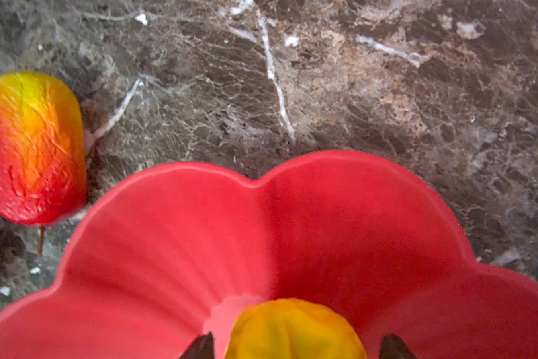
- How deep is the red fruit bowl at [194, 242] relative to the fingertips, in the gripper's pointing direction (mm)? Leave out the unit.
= 43
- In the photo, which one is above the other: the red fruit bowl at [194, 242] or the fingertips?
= the red fruit bowl at [194, 242]
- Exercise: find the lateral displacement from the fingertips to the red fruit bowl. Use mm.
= left by 46
